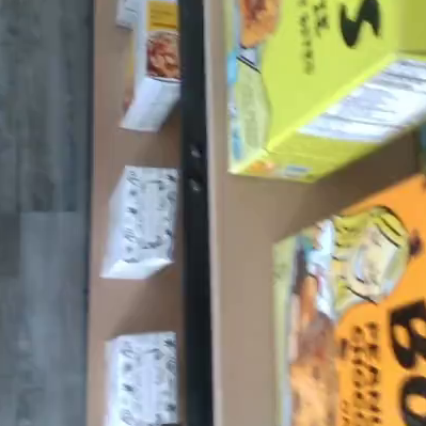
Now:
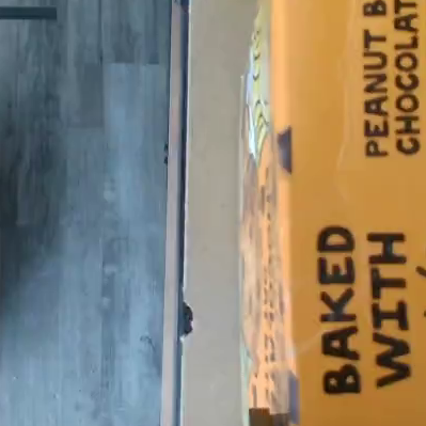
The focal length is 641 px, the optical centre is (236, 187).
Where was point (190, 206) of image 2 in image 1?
[221, 358]
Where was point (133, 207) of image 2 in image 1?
[50, 356]
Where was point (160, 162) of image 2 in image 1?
[77, 307]
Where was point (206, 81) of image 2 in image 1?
[228, 254]
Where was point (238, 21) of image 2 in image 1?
[249, 206]
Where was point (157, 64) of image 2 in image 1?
[74, 211]
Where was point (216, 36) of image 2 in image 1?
[233, 218]
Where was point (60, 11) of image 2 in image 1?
out of view
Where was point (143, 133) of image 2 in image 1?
[60, 281]
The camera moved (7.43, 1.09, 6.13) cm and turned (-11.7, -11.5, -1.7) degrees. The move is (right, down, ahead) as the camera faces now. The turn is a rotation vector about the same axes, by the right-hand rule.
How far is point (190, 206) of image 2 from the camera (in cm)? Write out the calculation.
Same point in image 1: (221, 358)
Lens distortion: small
Without the rotation = (221, 358) rotated by (11.7, 11.5, 1.7) degrees = (347, 226)
Parallax in x = 347 - 190 = 157 px
Pixels from centre = 347 - 236 = 111 px
Depth = (focal length * move right - pixels from centre * move ahead) / parallax = (641 * 7.43 - 111 * 6.13) / 157 = (4762.63 - 680.43) / 157 = 4082.2 / 157 = 26.0 cm
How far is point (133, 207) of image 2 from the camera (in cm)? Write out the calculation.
Same point in image 1: (50, 356)
Lens distortion: small
Without the rotation = (50, 356) rotated by (11.7, 11.5, 1.7) degrees = (185, 214)
Parallax in x = 185 - 133 = 52 px
Pixels from centre = 185 - 236 = -51 px
Depth = (focal length * move right - pixels from centre * move ahead) / parallax = (641 * 7.43 - (-51) * 6.13) / 52 = (4762.63 - (-312.63)) / 52 = 5075.26 / 52 = 97.6 cm
